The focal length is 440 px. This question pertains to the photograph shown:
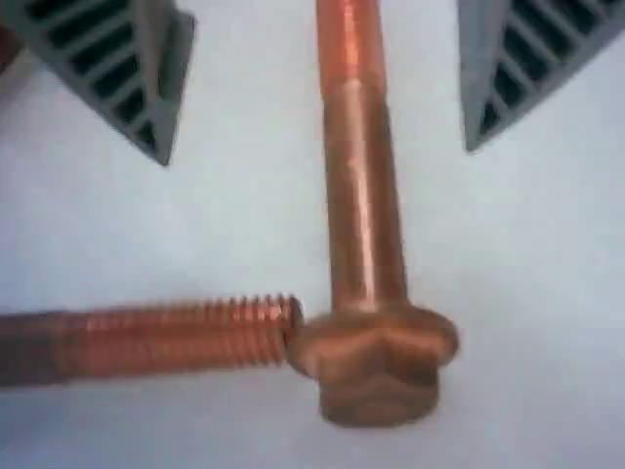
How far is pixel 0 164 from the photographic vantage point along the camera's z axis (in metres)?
0.153

